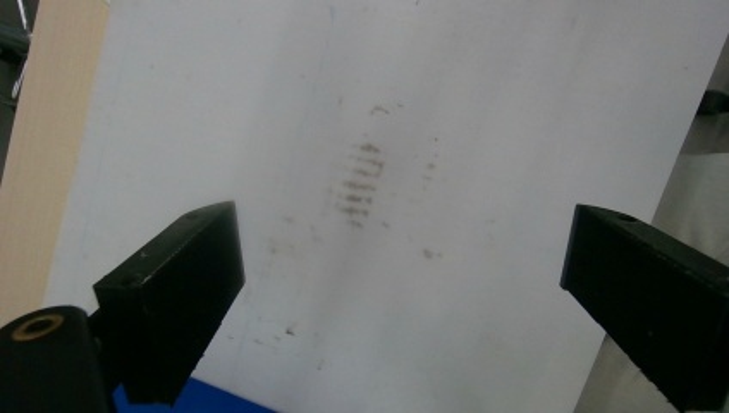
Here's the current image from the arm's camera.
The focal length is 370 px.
Can you measure the white sheet at pixel x=516, y=104 to the point at x=468, y=178? I need it in cm. approximately 7.1 centimetres
What's the depth to the white sheet at pixel x=516, y=104? I need it in cm. approximately 30.5 centimetres
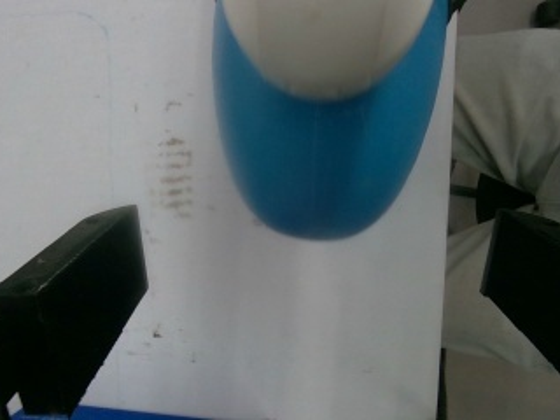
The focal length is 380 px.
Can you measure the point at x=503, y=289 to the bottle at pixel x=324, y=165? I need it in cm. approximately 5.3 centimetres
What's the depth to the bottle at pixel x=324, y=165? I need it in cm. approximately 8.0 centimetres
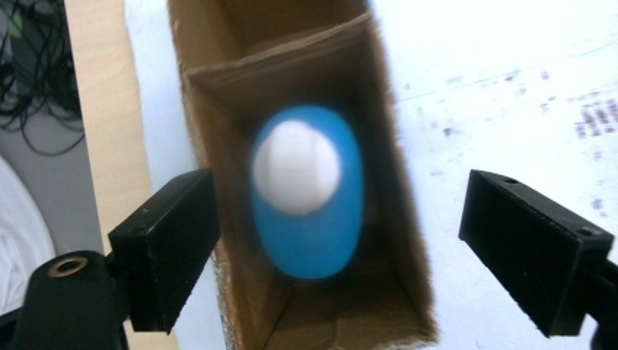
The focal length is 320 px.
Can you measure the point at x=24, y=206 to the point at x=270, y=66? I need it in cm. approximately 137.2 centimetres
What's the depth to the point at x=126, y=107? I need it in cm. approximately 36.2 centimetres
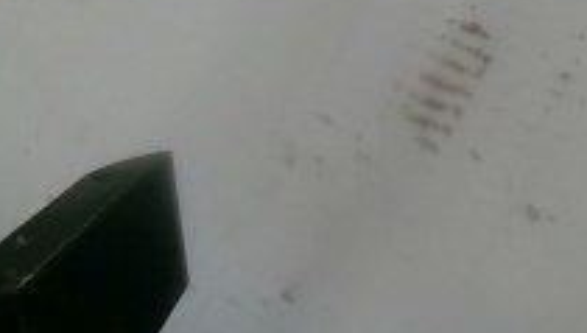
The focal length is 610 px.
Can you measure the point at x=546, y=146 to the point at x=93, y=15? I need it in cm. approximately 27.0 centimetres
What's the depth to the point at x=546, y=146? I need it in cm. approximately 30.8 centimetres
